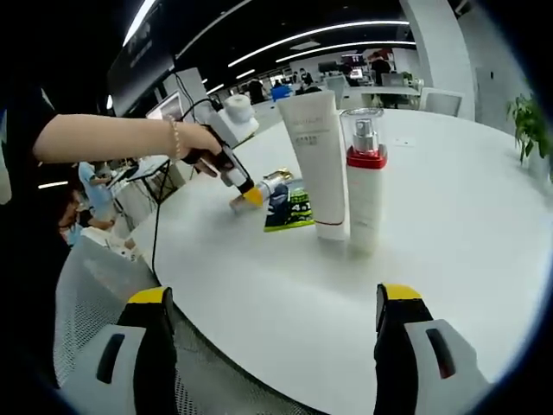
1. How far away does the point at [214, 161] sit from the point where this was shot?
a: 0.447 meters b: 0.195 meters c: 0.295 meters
c
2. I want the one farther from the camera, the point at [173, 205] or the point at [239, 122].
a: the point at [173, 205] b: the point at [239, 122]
a
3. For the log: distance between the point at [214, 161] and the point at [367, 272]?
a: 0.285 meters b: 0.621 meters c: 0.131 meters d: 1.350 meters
a
